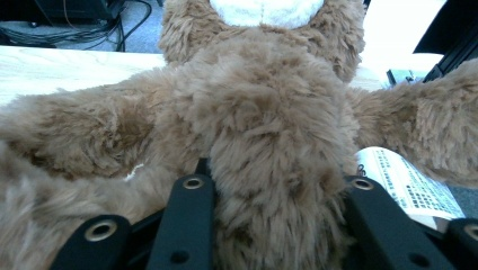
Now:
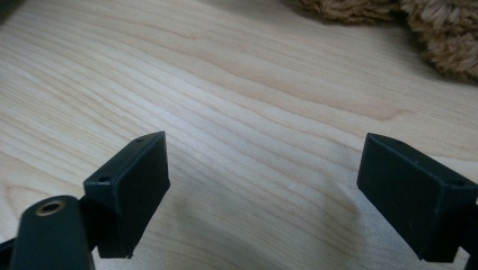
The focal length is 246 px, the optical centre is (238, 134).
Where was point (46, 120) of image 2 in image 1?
out of view
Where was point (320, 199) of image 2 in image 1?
out of view
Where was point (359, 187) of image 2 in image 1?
out of view
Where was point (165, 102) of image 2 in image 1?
out of view
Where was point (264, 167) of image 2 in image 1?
out of view
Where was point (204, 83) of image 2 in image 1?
out of view
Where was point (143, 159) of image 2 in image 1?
on the gripper
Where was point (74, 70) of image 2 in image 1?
out of view
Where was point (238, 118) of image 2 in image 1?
out of view
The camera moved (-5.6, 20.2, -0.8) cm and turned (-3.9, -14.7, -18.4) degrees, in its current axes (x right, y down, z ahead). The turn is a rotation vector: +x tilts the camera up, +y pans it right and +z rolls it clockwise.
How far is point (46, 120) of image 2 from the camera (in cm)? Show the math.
Match in image 1: out of view, so can't triangulate
Estimated depth ≈ 13.6 cm
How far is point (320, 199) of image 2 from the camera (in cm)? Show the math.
Match in image 1: out of view, so can't triangulate
Estimated depth ≈ 11.2 cm
